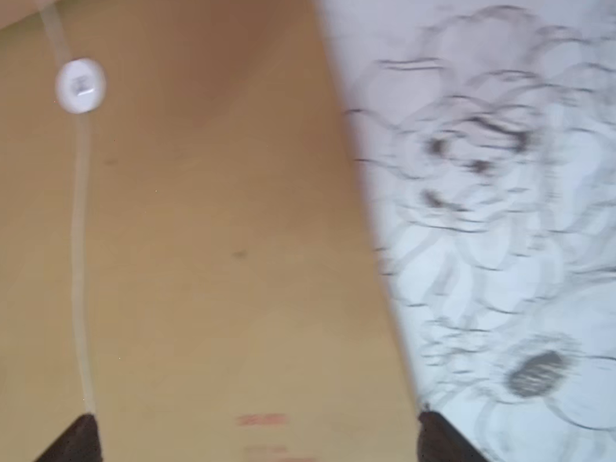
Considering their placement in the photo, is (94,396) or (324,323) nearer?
(324,323)

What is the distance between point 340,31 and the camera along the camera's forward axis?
0.160m

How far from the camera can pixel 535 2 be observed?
0.146 m

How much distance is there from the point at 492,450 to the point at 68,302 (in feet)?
0.722

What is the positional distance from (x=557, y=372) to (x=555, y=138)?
8.3 centimetres

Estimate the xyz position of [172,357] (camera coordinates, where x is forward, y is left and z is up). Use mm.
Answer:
(200, 72, -62)

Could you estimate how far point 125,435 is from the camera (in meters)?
0.216

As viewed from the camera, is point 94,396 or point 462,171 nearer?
point 462,171

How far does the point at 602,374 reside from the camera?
0.538ft

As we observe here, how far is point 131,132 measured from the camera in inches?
7.21

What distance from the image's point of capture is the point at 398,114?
161 millimetres

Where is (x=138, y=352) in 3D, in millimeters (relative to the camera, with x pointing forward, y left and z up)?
(205, 93, -62)

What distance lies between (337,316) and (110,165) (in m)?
0.132

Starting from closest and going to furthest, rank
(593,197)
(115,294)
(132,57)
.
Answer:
(593,197), (132,57), (115,294)

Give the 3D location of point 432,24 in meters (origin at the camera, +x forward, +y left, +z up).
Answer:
(0.153, -0.046, 0.073)

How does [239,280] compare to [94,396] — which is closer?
[239,280]

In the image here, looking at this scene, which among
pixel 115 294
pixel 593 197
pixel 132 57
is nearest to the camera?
pixel 593 197

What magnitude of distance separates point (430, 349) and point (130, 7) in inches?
7.80

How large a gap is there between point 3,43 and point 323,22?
0.174 meters

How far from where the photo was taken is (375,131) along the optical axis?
0.538ft

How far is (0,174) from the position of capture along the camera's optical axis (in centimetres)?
20.5

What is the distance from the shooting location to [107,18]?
0.175 metres

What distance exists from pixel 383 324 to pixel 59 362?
0.619ft
